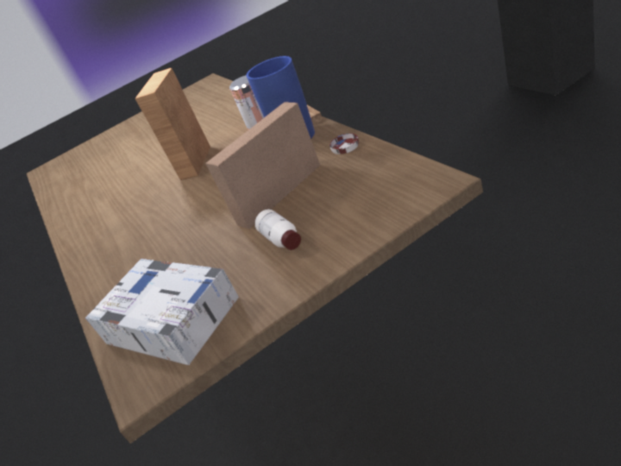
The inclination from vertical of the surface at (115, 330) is 0°.
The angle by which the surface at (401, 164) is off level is 0°.
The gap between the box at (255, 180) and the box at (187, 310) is 15.5 cm.
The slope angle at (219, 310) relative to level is 90°.
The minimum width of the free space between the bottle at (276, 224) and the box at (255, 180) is 4.4 cm.
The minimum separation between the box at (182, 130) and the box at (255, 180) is 25.1 cm.
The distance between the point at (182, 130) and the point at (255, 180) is 31.6 cm.
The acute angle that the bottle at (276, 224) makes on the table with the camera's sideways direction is 57°.
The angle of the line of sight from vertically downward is 56°.
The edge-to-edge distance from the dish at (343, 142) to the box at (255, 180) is 4.1 cm.
